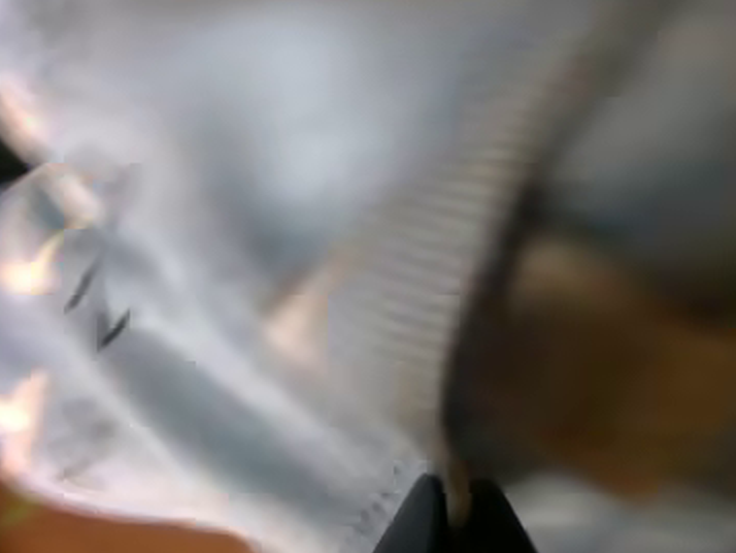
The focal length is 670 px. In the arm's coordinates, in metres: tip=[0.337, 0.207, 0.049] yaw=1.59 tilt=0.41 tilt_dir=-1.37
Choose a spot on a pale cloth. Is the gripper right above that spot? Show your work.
Pale cloth: at (211, 209)
Going straight down, the gripper lands at: (559, 319)
Gap right in the picture ≈ -0.089 m
Gap up in the picture ≈ 0.009 m
Picture right, in the arm's axes = (cos(yaw), sin(yaw)) = (cos(1.59), sin(1.59)) = (-0.019, 1.000)
Picture up, in the arm's axes = (-sin(yaw), cos(yaw)) = (-1.000, -0.019)
Move = gap right × picture right + gap up × picture up = -0.089 × (-0.019, 1.000) + 0.009 × (-1.000, -0.019) = (-0.007, -0.089) m
Goal = tip + move = (0.337, 0.207) + (-0.007, -0.089) = (0.330, 0.118) m
Distance to move = √((-0.007)² + (-0.089)²) = 0.089 m
Lined up (within 0.02 m)? 0.089 ≥ 0.02, so no
